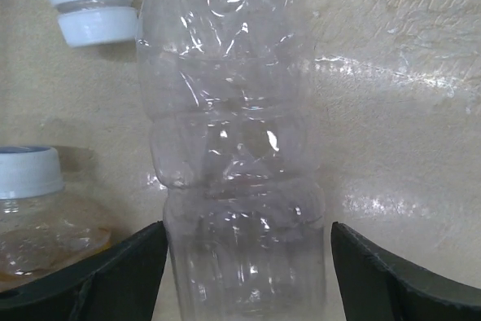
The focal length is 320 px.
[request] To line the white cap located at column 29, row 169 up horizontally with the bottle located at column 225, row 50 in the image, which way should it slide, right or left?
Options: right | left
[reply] right
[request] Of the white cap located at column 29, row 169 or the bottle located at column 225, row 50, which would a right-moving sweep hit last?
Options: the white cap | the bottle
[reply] the bottle
